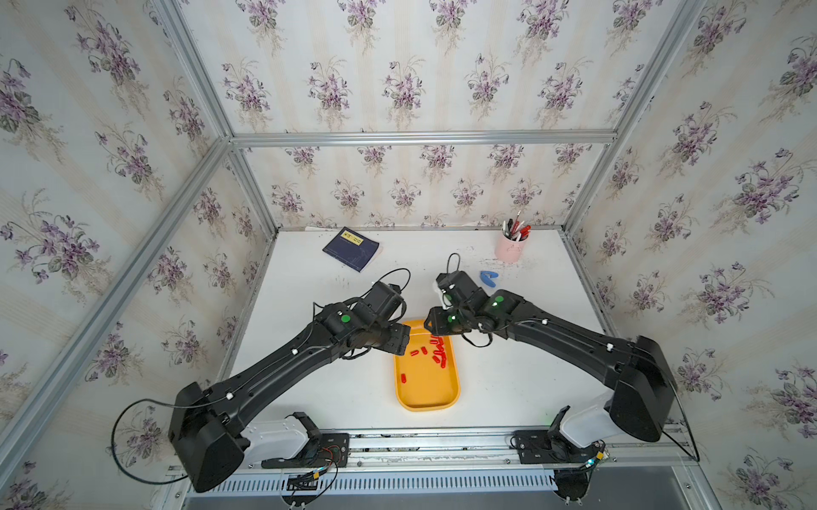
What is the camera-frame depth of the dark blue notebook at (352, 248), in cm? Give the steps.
Edge pixels: (343, 262), (360, 233)
Physical size ≈ 12.8 cm
Size in the image = √((360 - 343)² + (262 - 233)²) = 34 px
Focal length ≈ 310 px
Depth = focal length × physical size / size in the image = 310 × 12.8 / 34 = 116.7 cm
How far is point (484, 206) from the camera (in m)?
1.21
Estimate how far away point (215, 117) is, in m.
0.89
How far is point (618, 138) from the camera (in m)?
0.96
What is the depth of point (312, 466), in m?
0.72
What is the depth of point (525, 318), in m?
0.54
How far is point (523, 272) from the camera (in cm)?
109.4
